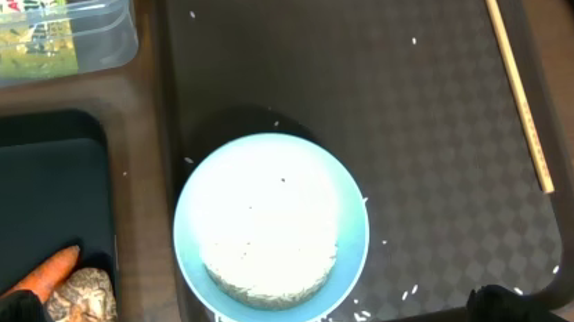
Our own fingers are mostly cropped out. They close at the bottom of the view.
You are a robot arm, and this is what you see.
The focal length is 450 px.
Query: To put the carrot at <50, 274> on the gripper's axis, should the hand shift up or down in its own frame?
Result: Down
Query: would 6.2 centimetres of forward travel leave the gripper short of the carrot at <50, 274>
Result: Yes
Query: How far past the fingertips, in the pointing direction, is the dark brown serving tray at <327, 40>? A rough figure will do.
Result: 0.29 metres
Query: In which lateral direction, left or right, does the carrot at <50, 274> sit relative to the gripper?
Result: Left
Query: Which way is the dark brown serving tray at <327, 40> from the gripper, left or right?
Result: Right
